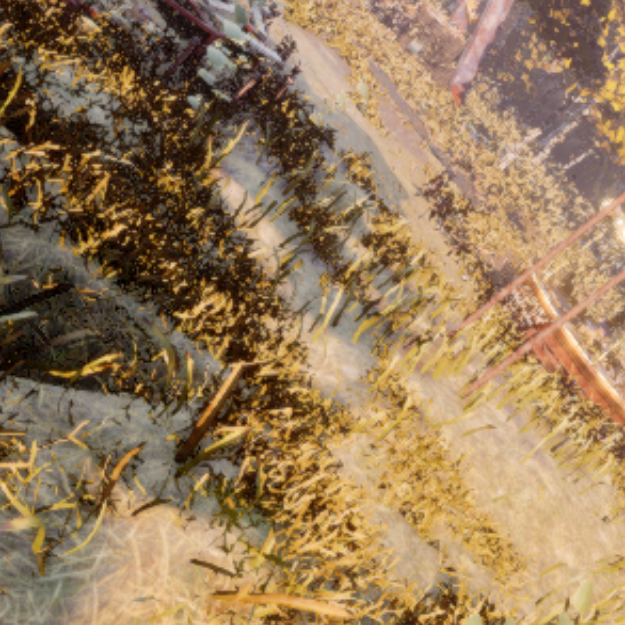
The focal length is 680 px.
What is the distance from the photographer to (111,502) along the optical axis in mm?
4721

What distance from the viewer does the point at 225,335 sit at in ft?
24.2

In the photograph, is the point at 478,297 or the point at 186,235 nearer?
the point at 186,235

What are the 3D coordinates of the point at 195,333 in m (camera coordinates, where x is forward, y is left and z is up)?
(7.20, 1.12, -0.27)

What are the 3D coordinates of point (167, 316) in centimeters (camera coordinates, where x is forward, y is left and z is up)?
(702, 134, -10)

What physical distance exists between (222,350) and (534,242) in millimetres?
40726

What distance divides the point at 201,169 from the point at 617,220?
1637 cm

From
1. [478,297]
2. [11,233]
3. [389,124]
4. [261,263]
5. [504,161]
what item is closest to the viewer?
[11,233]

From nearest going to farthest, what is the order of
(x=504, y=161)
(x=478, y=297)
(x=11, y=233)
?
(x=11, y=233) < (x=478, y=297) < (x=504, y=161)

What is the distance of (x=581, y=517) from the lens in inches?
548

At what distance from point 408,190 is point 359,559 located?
19.7 m

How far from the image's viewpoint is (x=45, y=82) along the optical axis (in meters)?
11.0

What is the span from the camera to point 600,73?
128 feet

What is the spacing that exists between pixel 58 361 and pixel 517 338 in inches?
656

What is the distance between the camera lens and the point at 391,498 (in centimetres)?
956

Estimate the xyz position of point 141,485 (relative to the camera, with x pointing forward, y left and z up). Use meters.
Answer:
(5.22, 1.24, -1.32)

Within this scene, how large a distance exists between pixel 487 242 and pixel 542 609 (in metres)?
20.7

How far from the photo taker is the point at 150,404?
557 centimetres

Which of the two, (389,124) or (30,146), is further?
(389,124)

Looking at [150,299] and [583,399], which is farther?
[583,399]

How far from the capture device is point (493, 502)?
1209 centimetres

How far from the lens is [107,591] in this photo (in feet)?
14.1

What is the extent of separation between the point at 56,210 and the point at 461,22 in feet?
187
